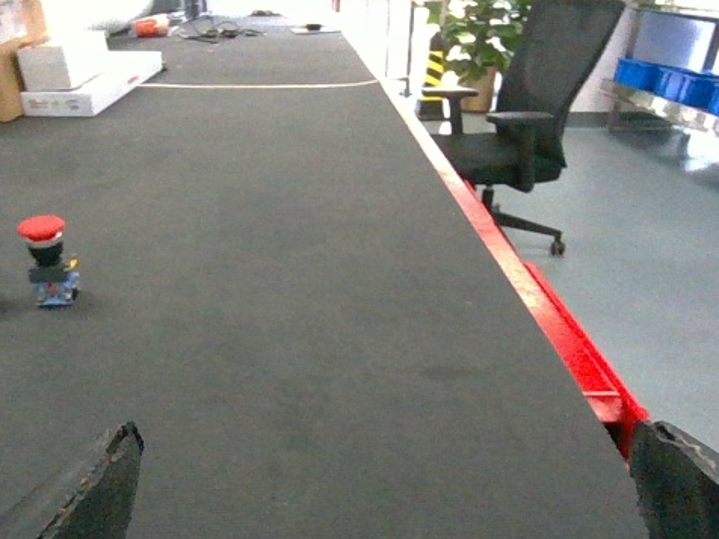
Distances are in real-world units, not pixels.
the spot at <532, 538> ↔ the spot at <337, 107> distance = 105.6 cm.
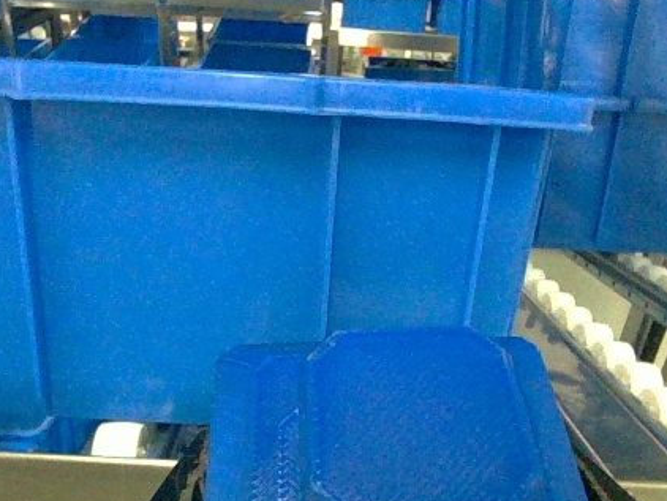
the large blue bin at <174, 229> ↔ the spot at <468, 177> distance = 12.9 cm.
